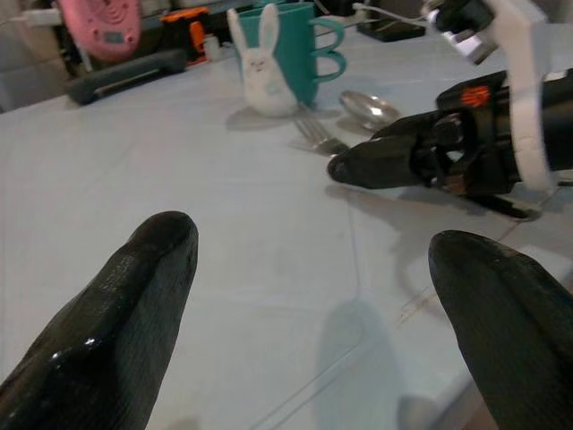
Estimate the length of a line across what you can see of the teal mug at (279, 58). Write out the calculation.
Physical size ~ 8.9 cm
Edges: (241, 65), (334, 50)
Size in the image = sqrt((334 - 241)**2 + (65 - 50)**2) = 94 px
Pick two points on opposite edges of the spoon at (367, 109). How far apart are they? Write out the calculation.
Physical size ~ 2.9 cm
Edges: (360, 124), (374, 96)
Size in the image = sqrt((374 - 360)**2 + (124 - 96)**2) = 31 px
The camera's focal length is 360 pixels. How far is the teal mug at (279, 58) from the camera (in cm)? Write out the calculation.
Depth = focal length * physical size / size in the image = 360 * 8.9 / 94 = 34.1 cm
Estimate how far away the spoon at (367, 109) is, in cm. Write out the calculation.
Depth = focal length * physical size / size in the image = 360 * 2.9 / 31 = 33.7 cm
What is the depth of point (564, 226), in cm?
18.5
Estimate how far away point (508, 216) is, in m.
0.20
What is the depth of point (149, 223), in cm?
8.6
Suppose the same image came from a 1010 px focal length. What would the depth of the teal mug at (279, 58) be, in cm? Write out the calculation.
Depth = focal length * physical size / size in the image = 1010 * 8.9 / 94 = 95.6 cm
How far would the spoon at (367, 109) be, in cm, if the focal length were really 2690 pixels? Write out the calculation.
Depth = focal length * physical size / size in the image = 2690 * 2.9 / 31 = 251.6 cm
